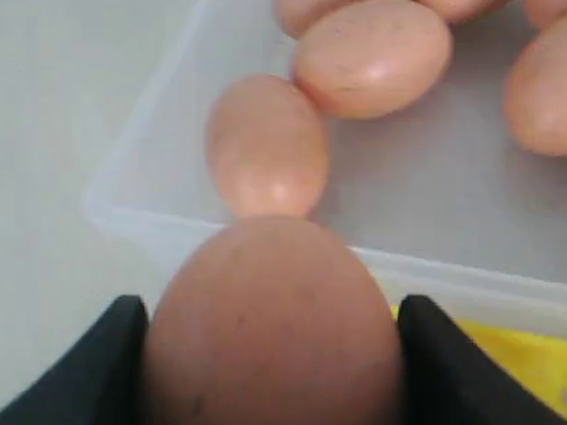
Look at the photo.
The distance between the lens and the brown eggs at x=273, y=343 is 0.088 m.
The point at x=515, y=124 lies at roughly 0.218 m from the camera.
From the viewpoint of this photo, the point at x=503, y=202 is 0.236 m away.
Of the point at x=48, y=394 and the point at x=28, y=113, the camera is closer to the point at x=48, y=394.
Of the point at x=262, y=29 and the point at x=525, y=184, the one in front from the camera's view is the point at x=525, y=184.
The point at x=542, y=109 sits 0.209 m from the camera.
